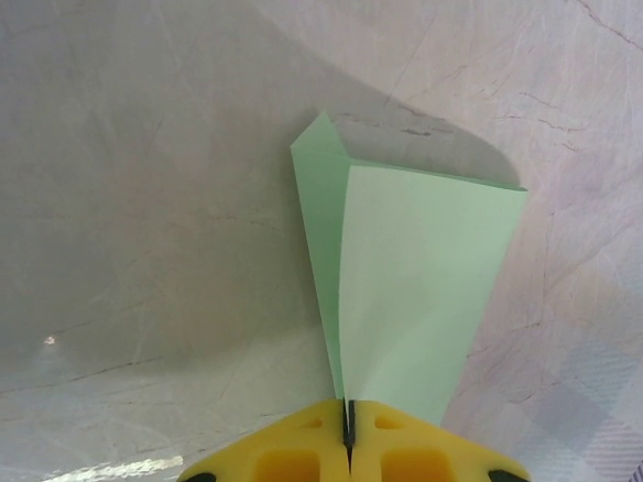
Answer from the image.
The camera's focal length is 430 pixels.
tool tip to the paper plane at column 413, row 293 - 47mm
